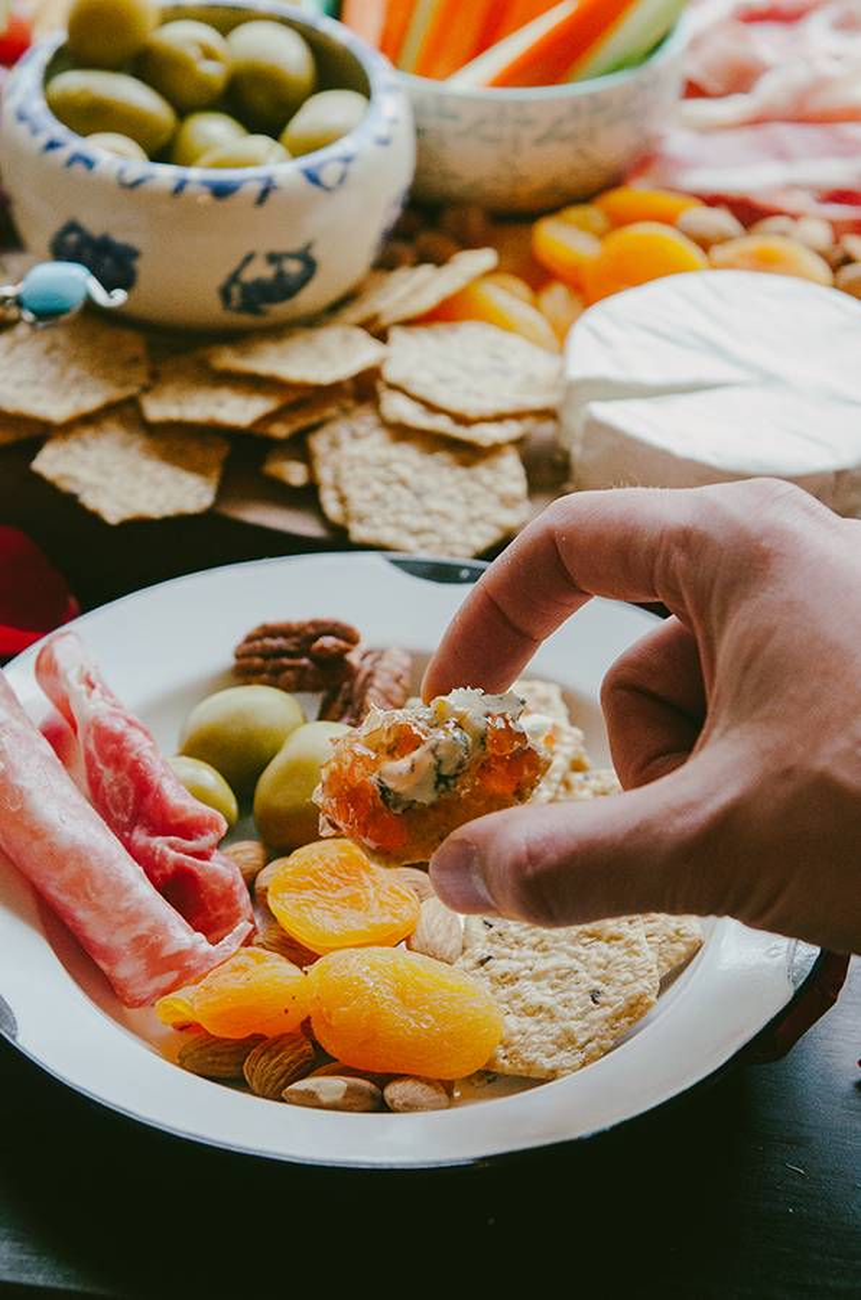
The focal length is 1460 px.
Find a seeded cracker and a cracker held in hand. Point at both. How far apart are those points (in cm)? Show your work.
Seeded cracker: pixel (561, 988), depth ≈ 32.6 cm
Cracker held in hand: pixel (428, 774), depth ≈ 27.7 cm
Gap across the image ≈ 6.0 cm
Depth gap = 32.6 - 27.7 = 4.9 cm
Distance = sqrt(gap across the image^2 + depth gap^2) = sqrt(6.0^2 + 4.9^2) = 7.7 cm
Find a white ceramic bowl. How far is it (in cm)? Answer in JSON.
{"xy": [542, 136], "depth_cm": 55.2}
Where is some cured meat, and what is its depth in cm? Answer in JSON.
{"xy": [143, 793], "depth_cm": 34.6}
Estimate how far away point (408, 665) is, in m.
0.399
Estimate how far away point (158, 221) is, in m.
0.450
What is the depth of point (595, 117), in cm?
55.3
